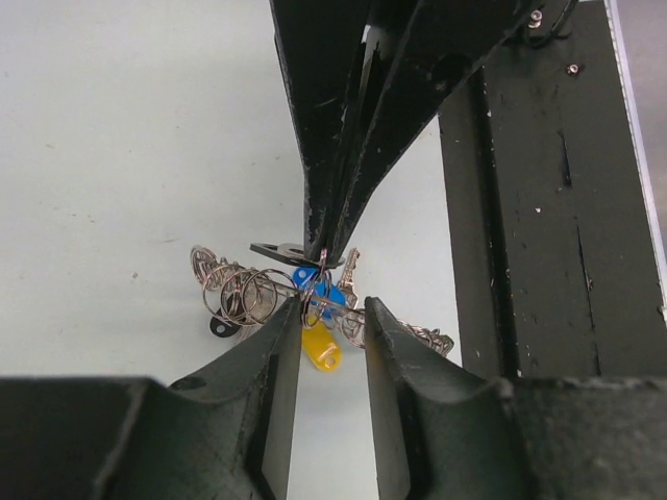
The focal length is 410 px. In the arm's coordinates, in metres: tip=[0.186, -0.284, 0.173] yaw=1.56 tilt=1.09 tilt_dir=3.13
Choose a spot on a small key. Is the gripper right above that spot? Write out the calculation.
Small key: pixel (346, 283)
Where the gripper would land: (334, 319)
Offset right in the image ≈ 0.009 m
Offset up in the image ≈ 0.027 m
Image right, in the arm's axes = (cos(yaw), sin(yaw)) = (cos(1.56), sin(1.56)) = (0.011, 1.000)
Image up, in the arm's axes = (-sin(yaw), cos(yaw)) = (-1.000, 0.011)
Move = offset right × image right + offset up × image up = 0.009 × (0.011, 1.000) + 0.027 × (-1.000, 0.011) = (-0.027, 0.009) m
Target = tip + move = (0.186, -0.284) + (-0.027, 0.009) = (0.159, -0.275) m
Distance to move = √((-0.027)² + 0.009²) = 0.028 m
Lined up (within 0.02 m)? 0.028 ≥ 0.02, so no
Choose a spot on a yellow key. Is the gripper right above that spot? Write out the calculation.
Yellow key: pixel (323, 351)
Where the gripper would land: (334, 319)
Offset right in the image ≈ -0.009 m
Offset up in the image ≈ -0.022 m
Image right, in the arm's axes = (cos(yaw), sin(yaw)) = (cos(1.56), sin(1.56)) = (0.011, 1.000)
Image up, in the arm's axes = (-sin(yaw), cos(yaw)) = (-1.000, 0.011)
Move = offset right × image right + offset up × image up = -0.009 × (0.011, 1.000) + (-0.022) × (-1.000, 0.011) = (0.022, -0.009) m
Target = tip + move = (0.186, -0.284) + (0.022, -0.009) = (0.208, -0.293) m
Distance to move = √(0.022² + (-0.009)²) = 0.024 m
Lined up (within 0.02 m)? 0.024 ≥ 0.02, so no
